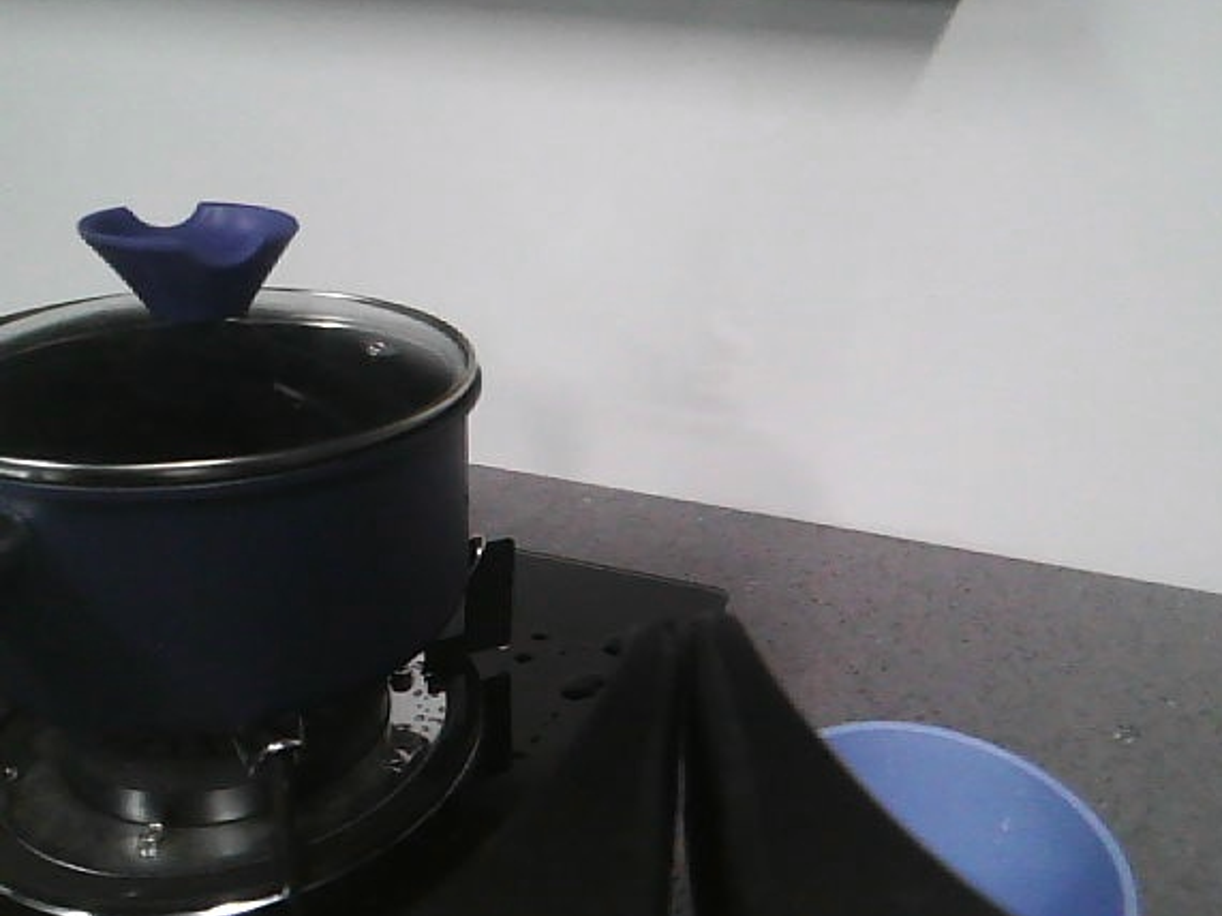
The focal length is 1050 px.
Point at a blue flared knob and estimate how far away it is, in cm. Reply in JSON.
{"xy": [197, 268], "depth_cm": 32.0}
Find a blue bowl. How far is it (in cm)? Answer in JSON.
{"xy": [991, 814], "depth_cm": 26.8}
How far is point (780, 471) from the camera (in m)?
0.600
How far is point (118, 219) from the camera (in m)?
0.337
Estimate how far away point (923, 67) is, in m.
0.511
